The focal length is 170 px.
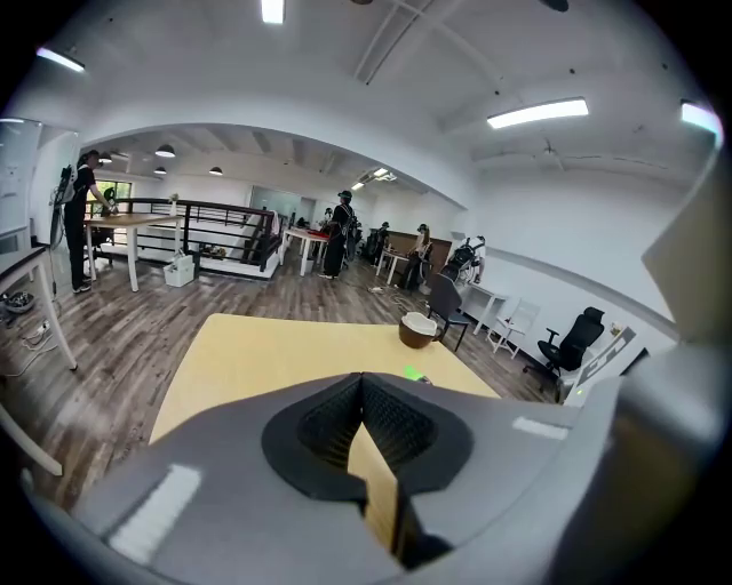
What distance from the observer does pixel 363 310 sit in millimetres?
2412

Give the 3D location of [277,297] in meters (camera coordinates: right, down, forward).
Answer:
(-1.056, 0.095, 2.038)

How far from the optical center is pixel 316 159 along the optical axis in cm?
438.7

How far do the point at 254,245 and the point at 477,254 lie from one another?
386.4cm

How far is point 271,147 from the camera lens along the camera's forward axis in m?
3.793

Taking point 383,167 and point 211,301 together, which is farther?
point 383,167

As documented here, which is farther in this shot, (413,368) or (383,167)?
(383,167)

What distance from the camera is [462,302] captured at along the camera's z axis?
11.482 feet

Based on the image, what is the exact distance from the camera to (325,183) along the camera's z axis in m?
4.820

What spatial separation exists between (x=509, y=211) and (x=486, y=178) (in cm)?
101.4

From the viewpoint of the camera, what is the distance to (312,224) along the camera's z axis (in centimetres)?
517.4

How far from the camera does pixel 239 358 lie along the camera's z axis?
0.793 ft

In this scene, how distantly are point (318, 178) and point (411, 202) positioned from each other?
3064mm

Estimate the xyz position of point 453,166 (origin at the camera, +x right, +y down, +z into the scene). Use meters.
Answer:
(1.813, -2.454, 2.741)

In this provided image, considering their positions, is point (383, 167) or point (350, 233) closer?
point (383, 167)

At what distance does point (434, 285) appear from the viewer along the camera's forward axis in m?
1.868

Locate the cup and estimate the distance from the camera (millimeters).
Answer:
[418,329], 410 millimeters

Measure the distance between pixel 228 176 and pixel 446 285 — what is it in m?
6.340
